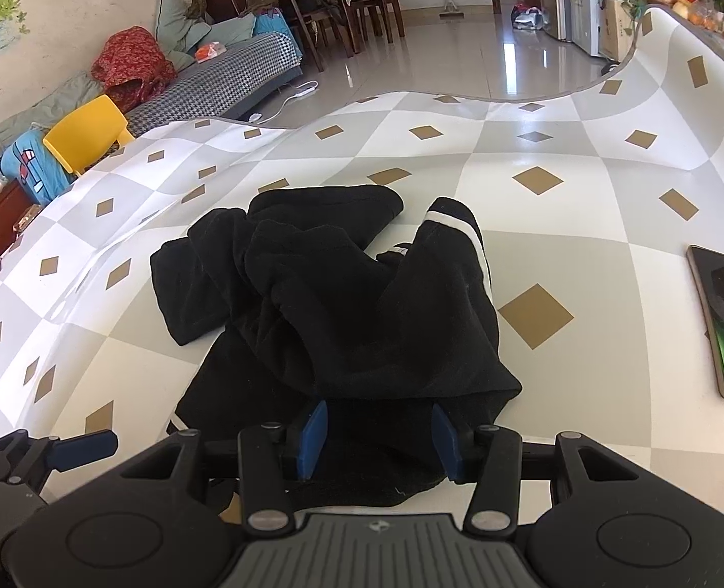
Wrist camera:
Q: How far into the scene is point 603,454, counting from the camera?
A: It's 2.7in away.
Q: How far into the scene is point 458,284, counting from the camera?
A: It's 7.1in away.
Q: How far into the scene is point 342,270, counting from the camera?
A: It's 9.5in away.
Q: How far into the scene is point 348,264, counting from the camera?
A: It's 9.8in away.
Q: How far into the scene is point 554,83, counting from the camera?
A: It's 57.4in away.
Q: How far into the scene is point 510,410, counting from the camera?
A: It's 8.5in away.
